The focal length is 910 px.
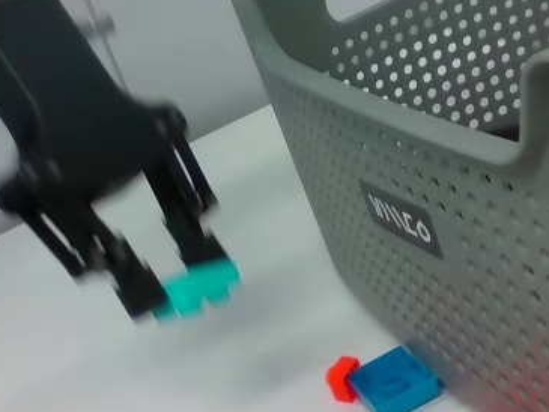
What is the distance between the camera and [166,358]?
0.54m

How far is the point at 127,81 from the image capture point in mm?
828

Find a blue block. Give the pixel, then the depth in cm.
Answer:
(396, 381), 42.7 cm

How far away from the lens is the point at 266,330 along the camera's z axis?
20.67 inches

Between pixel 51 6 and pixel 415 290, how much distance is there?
0.20 metres

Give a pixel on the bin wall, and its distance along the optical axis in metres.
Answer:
(498, 251), 0.307 metres

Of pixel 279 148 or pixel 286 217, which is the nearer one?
pixel 286 217

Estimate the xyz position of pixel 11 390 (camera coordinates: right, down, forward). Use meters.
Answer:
(-0.163, 0.114, 0.560)

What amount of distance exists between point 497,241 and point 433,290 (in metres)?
0.08

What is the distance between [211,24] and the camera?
0.83 metres

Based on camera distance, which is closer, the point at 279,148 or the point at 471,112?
the point at 471,112

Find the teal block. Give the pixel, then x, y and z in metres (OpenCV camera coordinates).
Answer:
(200,289), at (-0.033, 0.038, 0.409)

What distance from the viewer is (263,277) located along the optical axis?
1.898 ft

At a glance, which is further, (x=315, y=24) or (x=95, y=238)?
(x=315, y=24)

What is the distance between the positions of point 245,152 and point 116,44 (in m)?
0.16

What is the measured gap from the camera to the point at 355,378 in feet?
1.44

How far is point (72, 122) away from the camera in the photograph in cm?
37.1

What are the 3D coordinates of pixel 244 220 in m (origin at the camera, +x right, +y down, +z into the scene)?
(-0.022, 0.010, 0.657)

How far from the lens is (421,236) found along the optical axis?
358 mm

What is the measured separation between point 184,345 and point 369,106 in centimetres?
25.4
